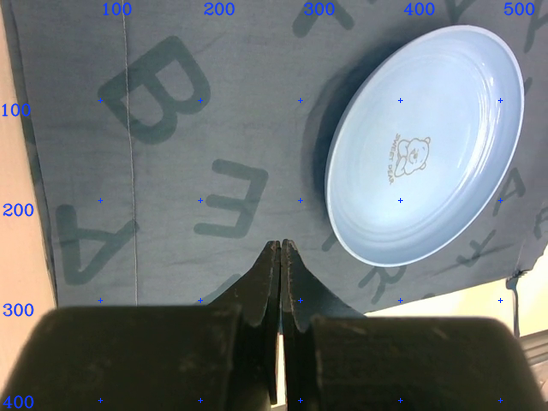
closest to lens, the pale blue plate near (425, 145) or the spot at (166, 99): The spot at (166, 99)
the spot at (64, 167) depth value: 7.4in
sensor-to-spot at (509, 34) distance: 11.0in
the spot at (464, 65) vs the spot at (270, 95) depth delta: 1.7in
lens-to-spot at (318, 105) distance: 9.2in
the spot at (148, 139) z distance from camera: 7.9in
